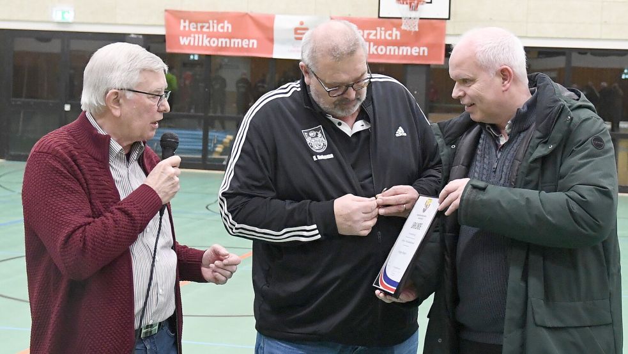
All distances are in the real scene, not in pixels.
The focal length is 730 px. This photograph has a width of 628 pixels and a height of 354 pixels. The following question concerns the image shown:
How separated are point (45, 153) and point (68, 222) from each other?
0.22m

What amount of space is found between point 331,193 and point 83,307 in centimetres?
86

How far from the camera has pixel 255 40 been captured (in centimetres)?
1361

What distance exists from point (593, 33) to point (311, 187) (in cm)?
1164

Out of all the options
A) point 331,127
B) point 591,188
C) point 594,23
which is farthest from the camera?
point 594,23

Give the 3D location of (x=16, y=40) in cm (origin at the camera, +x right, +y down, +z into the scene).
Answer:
(-593, -272, 1447)

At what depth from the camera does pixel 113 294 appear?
2.21 m

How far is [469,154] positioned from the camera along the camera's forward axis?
8.16 ft

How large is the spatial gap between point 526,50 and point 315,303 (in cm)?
1159

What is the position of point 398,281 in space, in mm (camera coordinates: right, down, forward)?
(263, 325, 2266)

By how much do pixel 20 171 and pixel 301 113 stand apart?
40.1ft

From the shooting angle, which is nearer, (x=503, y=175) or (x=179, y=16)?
(x=503, y=175)

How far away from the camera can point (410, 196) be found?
2.41m

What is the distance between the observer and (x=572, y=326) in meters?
2.14

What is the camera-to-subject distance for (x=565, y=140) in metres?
2.17

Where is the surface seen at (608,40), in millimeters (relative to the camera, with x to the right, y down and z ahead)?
(5126, -2380, 12648)

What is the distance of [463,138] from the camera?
8.44 ft

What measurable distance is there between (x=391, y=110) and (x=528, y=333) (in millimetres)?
909

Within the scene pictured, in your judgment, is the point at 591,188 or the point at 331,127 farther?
the point at 331,127

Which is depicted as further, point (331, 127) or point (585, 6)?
point (585, 6)

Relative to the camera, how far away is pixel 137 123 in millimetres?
2314

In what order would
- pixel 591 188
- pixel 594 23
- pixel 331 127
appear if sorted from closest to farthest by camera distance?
pixel 591 188 < pixel 331 127 < pixel 594 23

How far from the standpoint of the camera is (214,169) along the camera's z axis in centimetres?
1437
